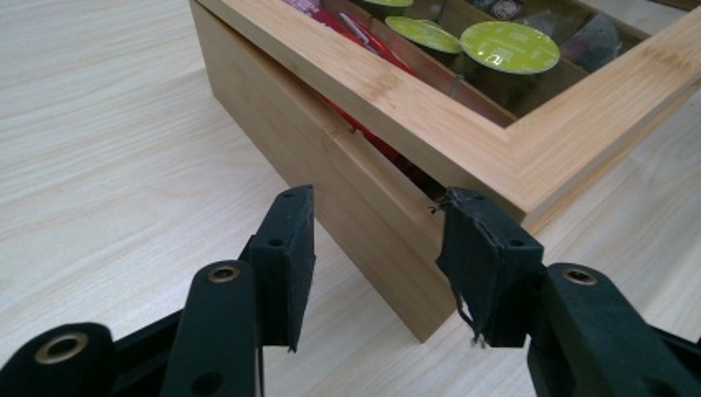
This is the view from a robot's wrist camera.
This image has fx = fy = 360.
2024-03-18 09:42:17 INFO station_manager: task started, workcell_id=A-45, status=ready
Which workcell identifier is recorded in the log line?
A-45
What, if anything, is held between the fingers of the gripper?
Nothing is held.
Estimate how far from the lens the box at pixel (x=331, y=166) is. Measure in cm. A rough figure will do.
17 centimeters
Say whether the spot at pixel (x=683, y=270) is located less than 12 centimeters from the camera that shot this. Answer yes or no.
no
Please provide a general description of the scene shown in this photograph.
A wooden box with a framed, transparent lid rests on a pale wood-grain surface, and its lid is slightly raised. Round items with yellow-green tops and other small items are visible inside its compartments. The two black fingers of a gripper extend into the foreground near the corner of the box.
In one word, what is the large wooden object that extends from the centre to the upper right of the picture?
Box
